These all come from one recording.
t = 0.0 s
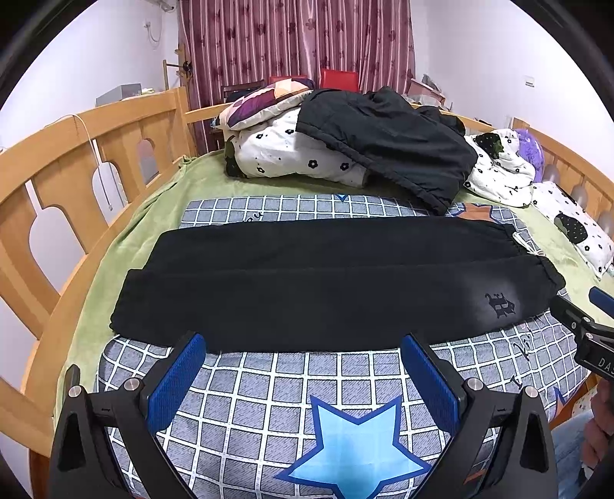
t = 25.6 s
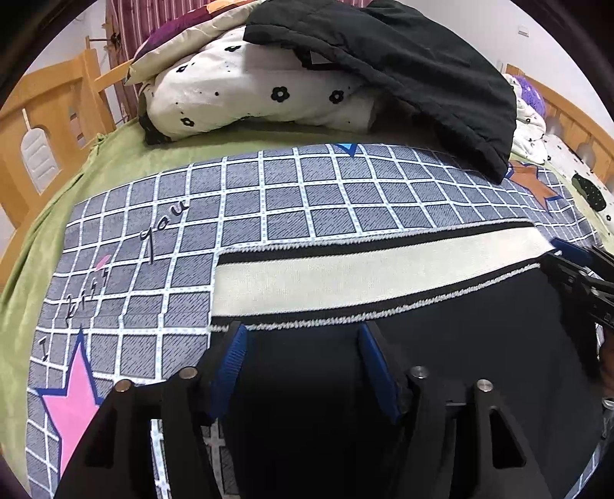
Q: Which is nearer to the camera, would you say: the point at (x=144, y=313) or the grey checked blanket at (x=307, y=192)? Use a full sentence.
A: Between the point at (x=144, y=313) and the grey checked blanket at (x=307, y=192), the one that comes first in depth is the point at (x=144, y=313).
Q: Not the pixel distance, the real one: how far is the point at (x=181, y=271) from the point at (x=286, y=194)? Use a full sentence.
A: Taking depth into account, the point at (x=181, y=271) and the point at (x=286, y=194) are 12.7cm apart.
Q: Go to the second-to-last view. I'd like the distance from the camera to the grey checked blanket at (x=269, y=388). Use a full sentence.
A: The camera is separated from the grey checked blanket at (x=269, y=388) by 26.1cm.
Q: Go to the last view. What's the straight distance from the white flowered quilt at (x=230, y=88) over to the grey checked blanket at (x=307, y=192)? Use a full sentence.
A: The 3D distance between the white flowered quilt at (x=230, y=88) and the grey checked blanket at (x=307, y=192) comes to 21.6cm.
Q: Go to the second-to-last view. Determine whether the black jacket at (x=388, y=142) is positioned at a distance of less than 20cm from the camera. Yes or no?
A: No.
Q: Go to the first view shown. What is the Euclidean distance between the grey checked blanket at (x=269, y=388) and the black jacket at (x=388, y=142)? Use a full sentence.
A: The real-world distance between the grey checked blanket at (x=269, y=388) and the black jacket at (x=388, y=142) is approximately 58.9cm.
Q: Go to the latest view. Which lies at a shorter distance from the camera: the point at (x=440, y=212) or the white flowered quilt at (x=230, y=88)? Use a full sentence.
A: In the depth comparison of the point at (x=440, y=212) and the white flowered quilt at (x=230, y=88), the closer one is the point at (x=440, y=212).
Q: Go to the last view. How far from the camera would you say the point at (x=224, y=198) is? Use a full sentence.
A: As far as I can tell, the point at (x=224, y=198) is 23.3cm from the camera.
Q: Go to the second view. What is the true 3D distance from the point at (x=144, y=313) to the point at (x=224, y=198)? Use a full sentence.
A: The direct distance between the point at (x=144, y=313) and the point at (x=224, y=198) works out to 14.1cm.
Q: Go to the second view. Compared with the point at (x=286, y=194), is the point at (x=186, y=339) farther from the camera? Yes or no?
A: No.
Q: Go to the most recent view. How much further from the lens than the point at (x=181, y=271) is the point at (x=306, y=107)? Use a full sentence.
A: The depth gap between the point at (x=181, y=271) and the farther point at (x=306, y=107) is 12.8cm.
